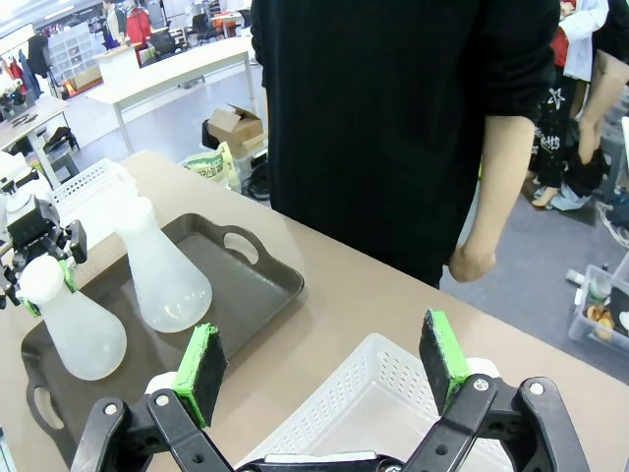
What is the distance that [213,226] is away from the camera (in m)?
0.569

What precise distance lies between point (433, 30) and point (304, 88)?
0.615ft

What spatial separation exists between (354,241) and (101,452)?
520mm

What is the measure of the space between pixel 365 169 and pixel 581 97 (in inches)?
68.99

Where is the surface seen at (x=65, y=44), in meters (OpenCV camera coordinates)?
(-4.245, -3.408, 4.259)

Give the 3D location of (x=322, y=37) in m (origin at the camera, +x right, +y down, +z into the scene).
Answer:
(0.009, -0.252, 0.381)

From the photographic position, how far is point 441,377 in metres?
0.107

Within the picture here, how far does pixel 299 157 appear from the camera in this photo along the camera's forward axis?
0.523 meters

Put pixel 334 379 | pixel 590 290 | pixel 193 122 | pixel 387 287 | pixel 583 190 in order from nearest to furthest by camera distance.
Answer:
pixel 334 379 < pixel 387 287 < pixel 590 290 < pixel 583 190 < pixel 193 122

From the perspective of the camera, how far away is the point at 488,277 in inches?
60.72

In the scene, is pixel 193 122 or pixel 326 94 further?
pixel 193 122

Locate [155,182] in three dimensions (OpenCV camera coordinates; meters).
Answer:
(-0.366, -0.145, 0.751)

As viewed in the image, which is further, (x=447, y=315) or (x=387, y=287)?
(x=387, y=287)

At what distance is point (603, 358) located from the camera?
1.108 meters

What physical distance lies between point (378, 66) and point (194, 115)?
3.524 m

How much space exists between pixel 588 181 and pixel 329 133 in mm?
1952

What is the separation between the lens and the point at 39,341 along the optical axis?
42.6 cm

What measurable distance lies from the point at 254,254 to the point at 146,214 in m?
0.211

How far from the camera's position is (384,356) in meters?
0.338

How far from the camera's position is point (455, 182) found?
0.468 m

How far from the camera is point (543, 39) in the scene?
0.293 m

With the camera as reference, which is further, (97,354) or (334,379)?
(97,354)

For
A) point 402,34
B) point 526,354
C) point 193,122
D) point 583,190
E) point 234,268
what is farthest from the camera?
point 193,122
